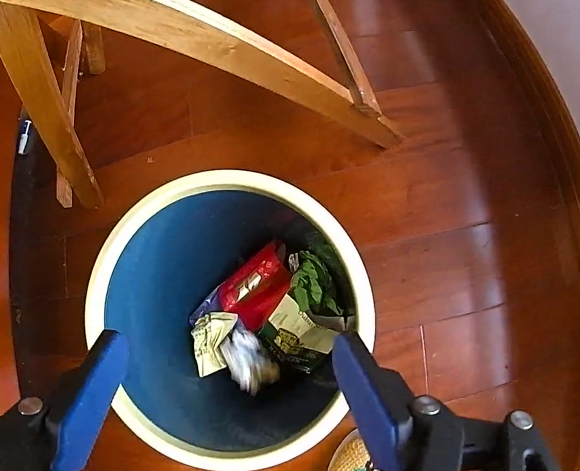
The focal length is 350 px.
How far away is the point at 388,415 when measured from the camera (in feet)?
0.248

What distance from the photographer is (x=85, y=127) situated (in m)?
0.634

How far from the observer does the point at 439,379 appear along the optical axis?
18.28 inches

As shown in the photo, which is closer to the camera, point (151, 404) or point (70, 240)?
point (151, 404)

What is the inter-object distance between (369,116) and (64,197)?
0.436 m

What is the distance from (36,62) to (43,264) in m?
0.533

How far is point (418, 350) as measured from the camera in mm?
478

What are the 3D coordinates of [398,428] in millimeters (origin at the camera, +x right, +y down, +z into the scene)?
(27, 45, 71)

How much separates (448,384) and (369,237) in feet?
0.847

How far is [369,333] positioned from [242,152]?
39.9 centimetres

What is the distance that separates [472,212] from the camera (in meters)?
0.495

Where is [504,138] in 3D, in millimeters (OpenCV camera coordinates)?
(368, -158, 499)

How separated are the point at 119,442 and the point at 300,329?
43.6 cm

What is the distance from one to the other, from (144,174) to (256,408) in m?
0.438

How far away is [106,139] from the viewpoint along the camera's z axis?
0.618 metres

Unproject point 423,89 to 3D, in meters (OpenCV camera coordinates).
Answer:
(0.235, -0.244, 0.536)

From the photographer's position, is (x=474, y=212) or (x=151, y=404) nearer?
(x=151, y=404)

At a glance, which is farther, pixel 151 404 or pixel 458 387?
pixel 458 387

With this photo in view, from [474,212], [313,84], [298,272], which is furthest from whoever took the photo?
[474,212]

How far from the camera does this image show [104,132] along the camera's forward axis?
62.2cm

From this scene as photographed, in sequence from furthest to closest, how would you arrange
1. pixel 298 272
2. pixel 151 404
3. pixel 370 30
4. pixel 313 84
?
pixel 370 30
pixel 298 272
pixel 313 84
pixel 151 404

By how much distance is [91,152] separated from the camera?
2.034 ft

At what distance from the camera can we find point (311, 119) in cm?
55.4
